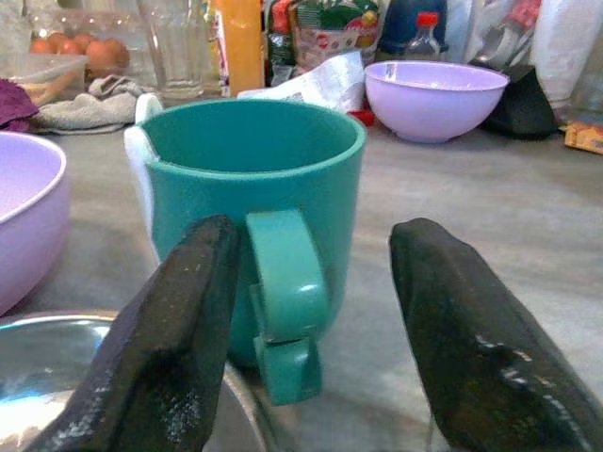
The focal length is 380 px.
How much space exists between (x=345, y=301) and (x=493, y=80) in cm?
32.6

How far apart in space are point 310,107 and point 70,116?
0.358 metres

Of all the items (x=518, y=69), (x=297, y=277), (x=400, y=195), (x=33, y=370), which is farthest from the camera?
(x=518, y=69)

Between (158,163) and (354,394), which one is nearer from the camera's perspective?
(158,163)

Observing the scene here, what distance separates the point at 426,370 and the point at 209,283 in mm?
45

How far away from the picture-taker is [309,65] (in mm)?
470

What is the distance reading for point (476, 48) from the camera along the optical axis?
1.527ft

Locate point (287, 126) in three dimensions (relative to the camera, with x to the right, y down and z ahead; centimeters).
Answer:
(-0.7, -4.4, 18.0)

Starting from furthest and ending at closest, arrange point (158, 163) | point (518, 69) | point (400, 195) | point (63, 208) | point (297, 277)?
point (518, 69), point (400, 195), point (63, 208), point (158, 163), point (297, 277)

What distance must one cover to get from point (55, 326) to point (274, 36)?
43.1 cm

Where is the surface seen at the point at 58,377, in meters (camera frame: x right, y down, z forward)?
(-0.089, 0.057, 0.139)

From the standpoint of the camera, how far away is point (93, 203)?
0.281m

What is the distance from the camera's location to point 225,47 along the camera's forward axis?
1.451 ft

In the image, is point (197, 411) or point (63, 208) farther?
point (63, 208)

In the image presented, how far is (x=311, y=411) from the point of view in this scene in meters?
0.142

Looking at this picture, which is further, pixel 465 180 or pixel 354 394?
pixel 465 180

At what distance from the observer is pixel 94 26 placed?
0.634 meters

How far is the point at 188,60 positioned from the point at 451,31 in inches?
14.05

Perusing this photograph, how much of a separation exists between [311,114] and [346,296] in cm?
9.1

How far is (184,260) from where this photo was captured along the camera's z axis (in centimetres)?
7.2

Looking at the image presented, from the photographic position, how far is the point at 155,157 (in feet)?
0.390

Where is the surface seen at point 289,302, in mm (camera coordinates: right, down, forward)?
(-3, 20, 92)

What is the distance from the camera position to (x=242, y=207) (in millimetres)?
110
